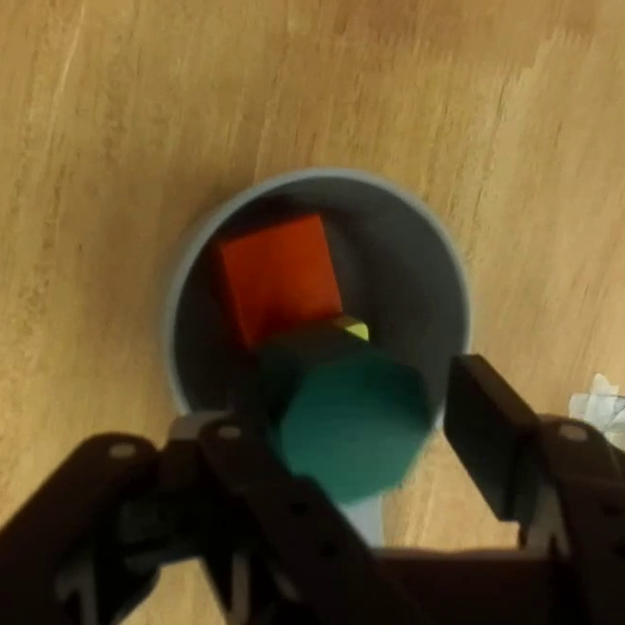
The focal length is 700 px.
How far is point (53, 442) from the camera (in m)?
0.231
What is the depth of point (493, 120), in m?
0.250
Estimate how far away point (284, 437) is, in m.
0.163
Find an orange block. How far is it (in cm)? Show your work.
Location: (275, 261)
Edges: (222, 299), (332, 267)
Size in the image = √((332 − 222)² + (299 − 267)²) = 115 px
True size ≈ 3.4 cm
Distance from the camera = focal length × true size / size in the image = 700 × 3.4 / 115 = 20.7 cm
